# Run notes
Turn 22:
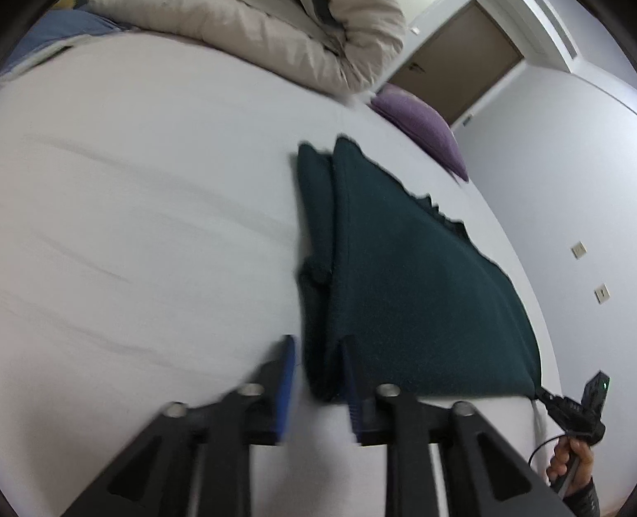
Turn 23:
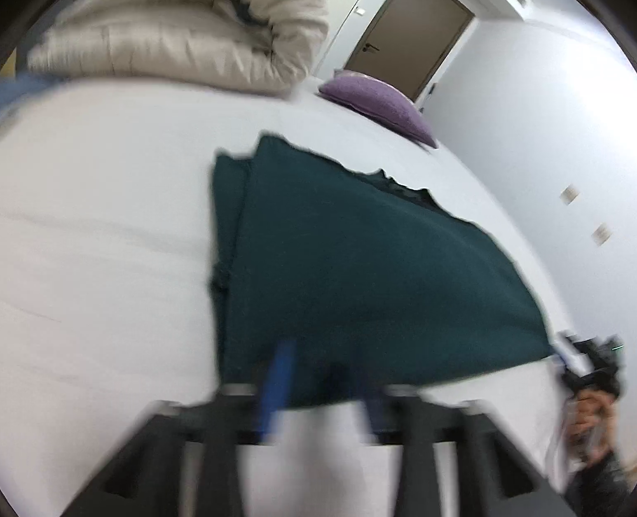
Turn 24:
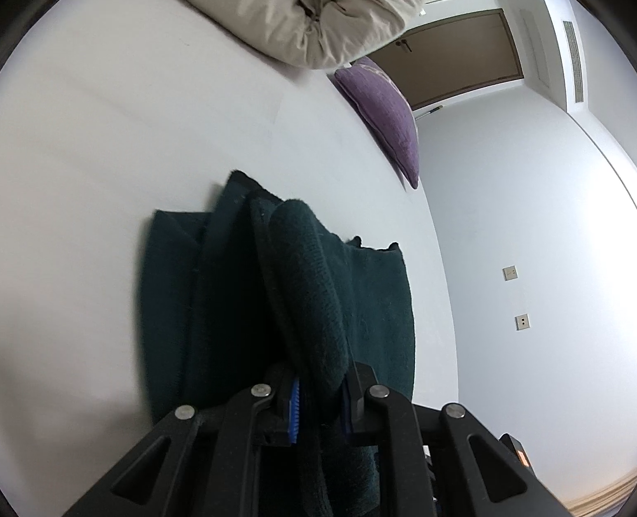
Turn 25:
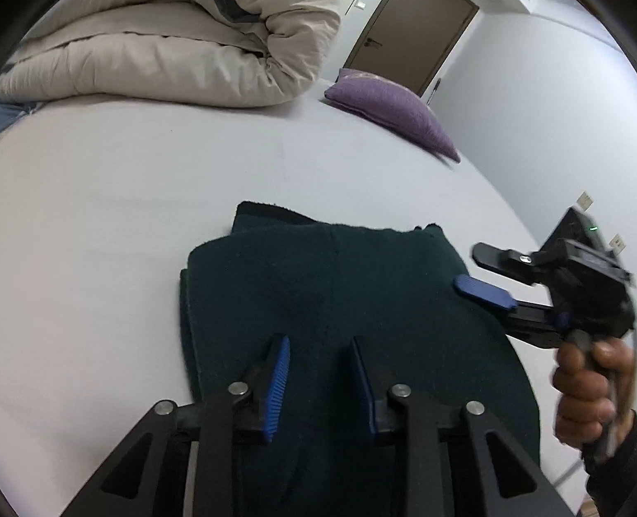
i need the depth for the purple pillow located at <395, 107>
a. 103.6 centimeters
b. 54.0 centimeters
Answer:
b. 54.0 centimeters
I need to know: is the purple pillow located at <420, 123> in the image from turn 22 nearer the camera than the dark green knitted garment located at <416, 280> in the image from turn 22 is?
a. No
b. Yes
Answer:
a. No
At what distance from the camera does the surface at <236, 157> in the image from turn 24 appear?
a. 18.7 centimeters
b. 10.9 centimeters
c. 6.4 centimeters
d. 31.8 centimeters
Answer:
a. 18.7 centimeters
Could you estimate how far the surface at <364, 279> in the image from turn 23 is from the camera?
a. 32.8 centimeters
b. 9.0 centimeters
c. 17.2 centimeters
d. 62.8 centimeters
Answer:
c. 17.2 centimeters
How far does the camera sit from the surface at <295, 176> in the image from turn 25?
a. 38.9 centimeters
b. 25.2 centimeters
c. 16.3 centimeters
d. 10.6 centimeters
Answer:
b. 25.2 centimeters
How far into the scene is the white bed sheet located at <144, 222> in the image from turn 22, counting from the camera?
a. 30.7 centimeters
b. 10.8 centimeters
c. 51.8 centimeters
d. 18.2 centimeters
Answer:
b. 10.8 centimeters
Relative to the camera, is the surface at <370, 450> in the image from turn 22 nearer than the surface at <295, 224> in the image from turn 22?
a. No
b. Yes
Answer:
b. Yes
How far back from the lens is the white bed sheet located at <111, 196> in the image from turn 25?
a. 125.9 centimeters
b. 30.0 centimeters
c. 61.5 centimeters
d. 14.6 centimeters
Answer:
d. 14.6 centimeters
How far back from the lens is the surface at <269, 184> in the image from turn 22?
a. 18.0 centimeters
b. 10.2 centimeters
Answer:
a. 18.0 centimeters
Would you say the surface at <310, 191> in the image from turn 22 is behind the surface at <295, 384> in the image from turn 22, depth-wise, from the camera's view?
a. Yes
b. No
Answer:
a. Yes
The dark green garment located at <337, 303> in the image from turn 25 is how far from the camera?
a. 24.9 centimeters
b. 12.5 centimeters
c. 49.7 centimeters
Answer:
b. 12.5 centimeters
